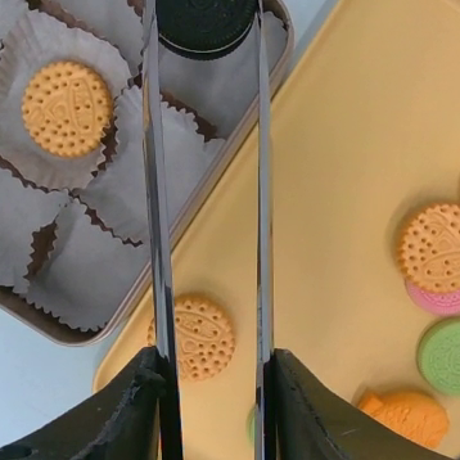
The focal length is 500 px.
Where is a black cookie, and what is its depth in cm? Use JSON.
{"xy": [206, 13], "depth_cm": 19.1}
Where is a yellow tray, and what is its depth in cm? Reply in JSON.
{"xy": [370, 116], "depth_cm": 27.1}
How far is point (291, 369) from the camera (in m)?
0.120
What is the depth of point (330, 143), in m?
0.273
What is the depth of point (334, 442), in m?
0.078
